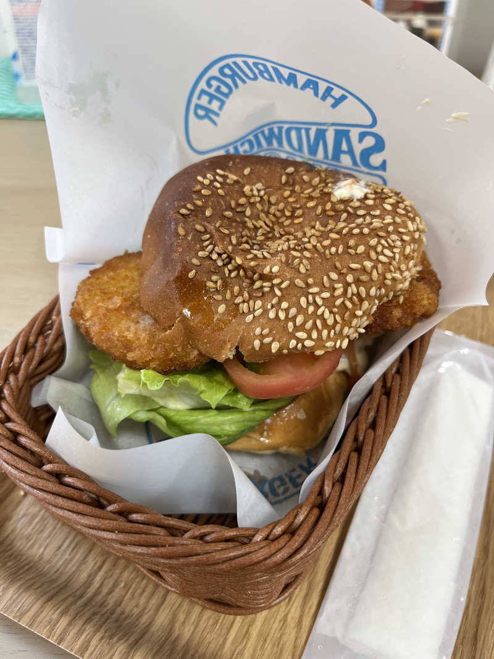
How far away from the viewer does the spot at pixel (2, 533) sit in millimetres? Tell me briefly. The spot at pixel (2, 533) sits 311 mm from the camera.
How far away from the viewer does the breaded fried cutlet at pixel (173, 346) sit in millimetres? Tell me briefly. The breaded fried cutlet at pixel (173, 346) sits 292 mm from the camera.
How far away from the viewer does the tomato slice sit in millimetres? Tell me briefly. The tomato slice sits 290 mm from the camera.
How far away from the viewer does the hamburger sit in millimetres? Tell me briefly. The hamburger sits 283 mm from the camera.
